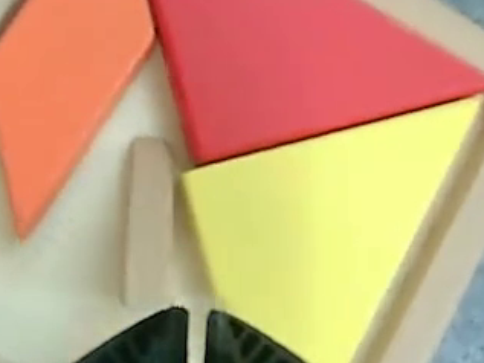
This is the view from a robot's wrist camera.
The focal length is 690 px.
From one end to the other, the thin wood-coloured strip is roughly 3.6 centimeters.
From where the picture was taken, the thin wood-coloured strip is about 14.5 centimeters away.
